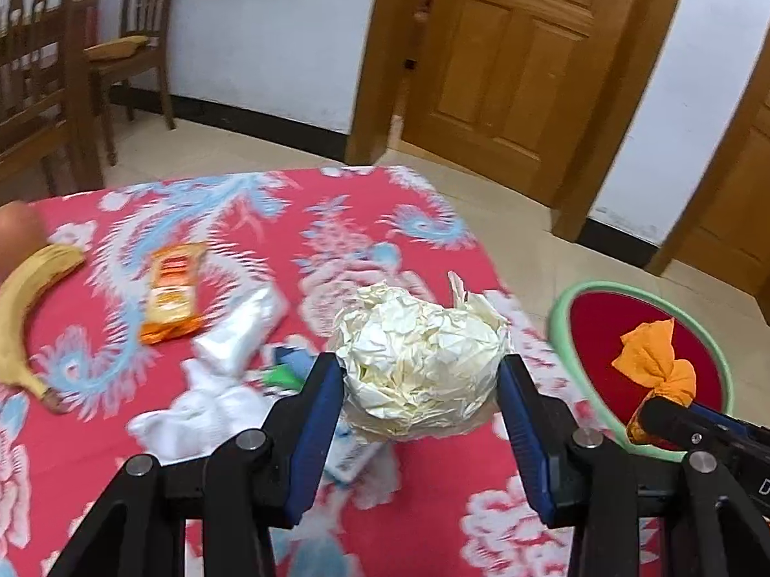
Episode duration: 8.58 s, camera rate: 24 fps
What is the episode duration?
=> 8.58 s
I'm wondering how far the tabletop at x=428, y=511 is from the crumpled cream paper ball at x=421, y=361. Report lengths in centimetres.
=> ~14.4 centimetres
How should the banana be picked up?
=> Grip it gently around the middle so that it doesn't bruise.
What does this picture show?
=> A black gripper holds a crumpled cream paper ball over a table with a red floral cloth, with a banana and other small items on it and a round green-rimmed bin beside it.
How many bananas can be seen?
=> One
